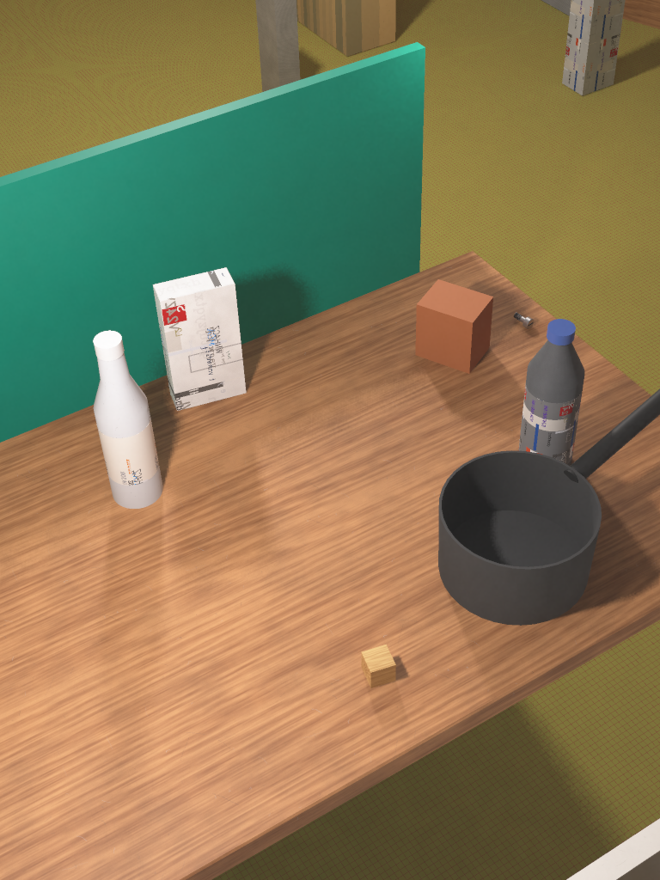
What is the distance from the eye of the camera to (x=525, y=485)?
1.386 metres

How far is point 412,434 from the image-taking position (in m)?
1.518

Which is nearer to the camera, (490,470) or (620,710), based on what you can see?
(490,470)

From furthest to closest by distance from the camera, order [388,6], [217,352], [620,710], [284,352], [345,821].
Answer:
1. [388,6]
2. [620,710]
3. [345,821]
4. [284,352]
5. [217,352]

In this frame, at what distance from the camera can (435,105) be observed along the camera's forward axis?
3.706 m

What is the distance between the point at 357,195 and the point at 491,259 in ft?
4.541

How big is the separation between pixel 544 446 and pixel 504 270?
1747 millimetres

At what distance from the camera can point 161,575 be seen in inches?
53.83

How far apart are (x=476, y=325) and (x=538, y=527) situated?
0.294m

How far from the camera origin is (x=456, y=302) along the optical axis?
1.568m

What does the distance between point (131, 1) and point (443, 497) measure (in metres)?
3.464

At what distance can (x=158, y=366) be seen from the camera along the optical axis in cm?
179.6

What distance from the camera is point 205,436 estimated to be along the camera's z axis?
1.525 meters

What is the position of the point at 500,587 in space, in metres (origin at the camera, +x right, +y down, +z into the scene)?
(0.175, 0.151, 1.263)

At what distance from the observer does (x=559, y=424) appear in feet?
4.573

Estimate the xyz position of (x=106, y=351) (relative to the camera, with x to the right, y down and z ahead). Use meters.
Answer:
(-0.235, -0.093, 1.294)
